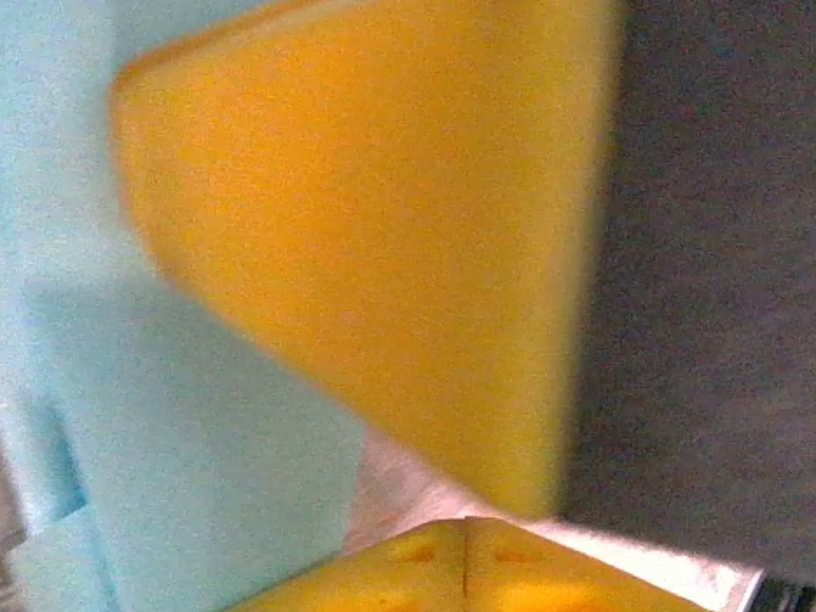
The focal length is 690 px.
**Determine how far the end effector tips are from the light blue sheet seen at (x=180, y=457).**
42 millimeters

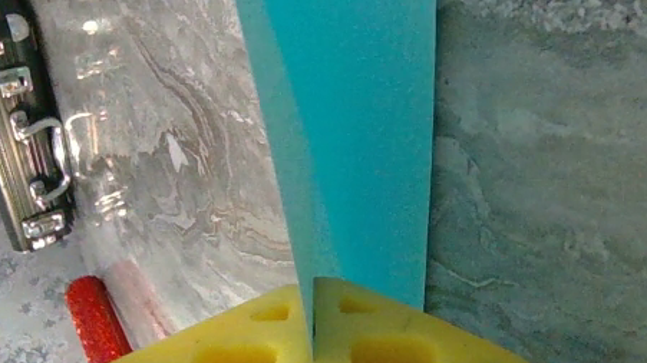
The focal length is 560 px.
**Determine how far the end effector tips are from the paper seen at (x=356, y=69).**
46 millimeters

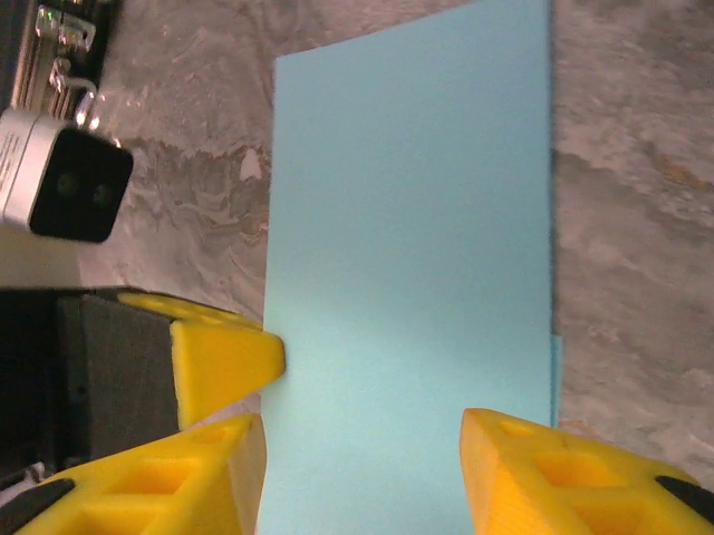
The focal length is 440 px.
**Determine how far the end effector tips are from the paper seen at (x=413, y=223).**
89 millimeters

